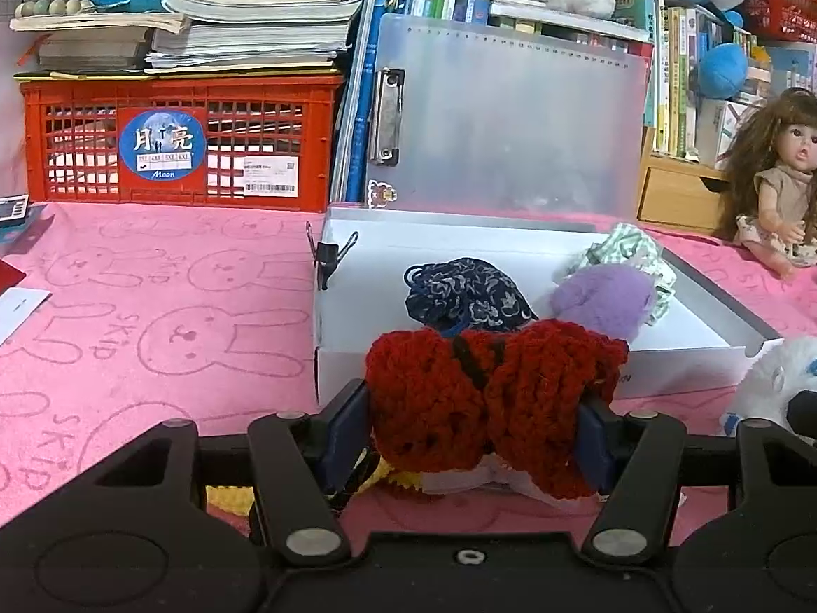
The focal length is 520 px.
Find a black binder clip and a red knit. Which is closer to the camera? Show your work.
Black binder clip: at (325, 254), depth ≈ 34.0 cm
Red knit: at (430, 418), depth ≈ 13.6 cm
Depths: 13.6 < 34.0
Closer: red knit
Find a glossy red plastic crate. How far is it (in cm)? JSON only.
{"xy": [100, 140], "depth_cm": 46.0}
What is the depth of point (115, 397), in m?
0.22
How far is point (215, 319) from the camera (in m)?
0.31
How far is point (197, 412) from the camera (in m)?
0.23
